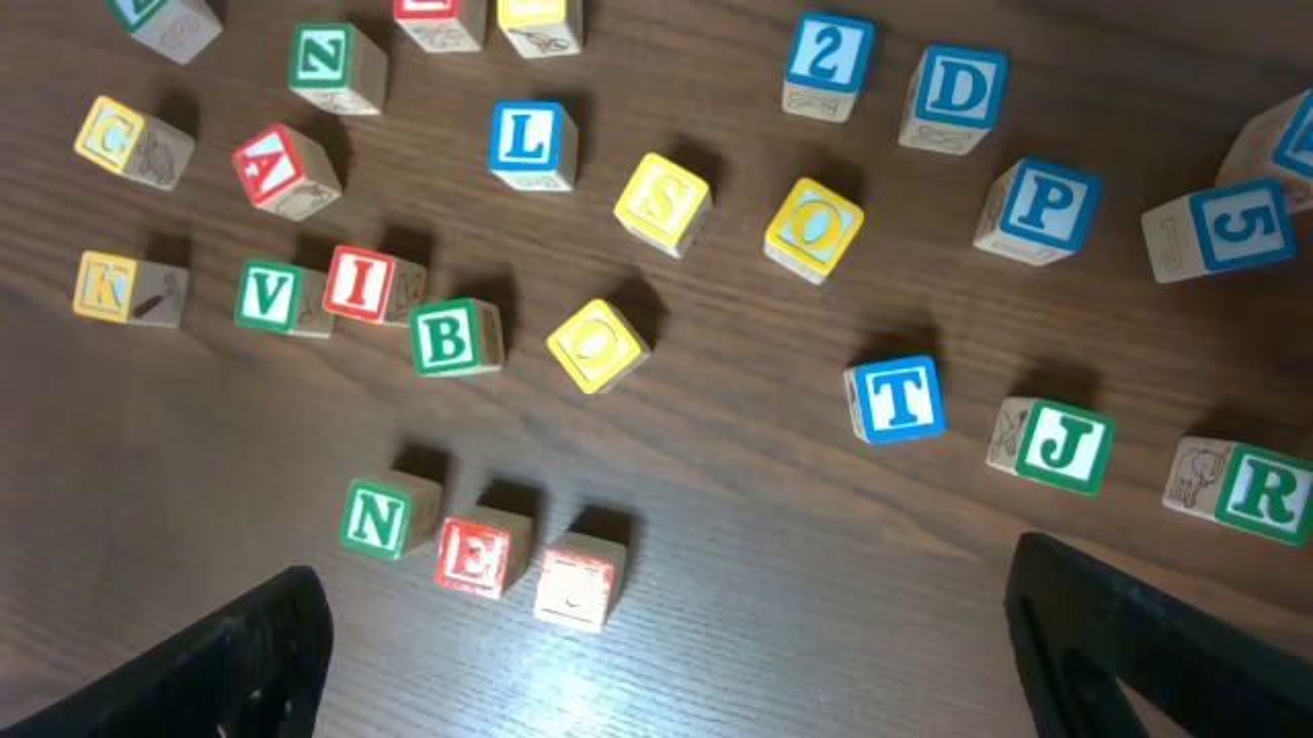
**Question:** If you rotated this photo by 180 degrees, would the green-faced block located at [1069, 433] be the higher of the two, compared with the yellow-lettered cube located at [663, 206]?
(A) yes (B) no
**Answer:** A

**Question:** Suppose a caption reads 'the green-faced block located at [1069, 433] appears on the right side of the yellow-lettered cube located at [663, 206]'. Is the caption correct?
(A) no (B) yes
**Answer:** B

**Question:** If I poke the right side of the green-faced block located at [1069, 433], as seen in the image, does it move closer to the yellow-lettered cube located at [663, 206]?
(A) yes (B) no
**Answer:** A

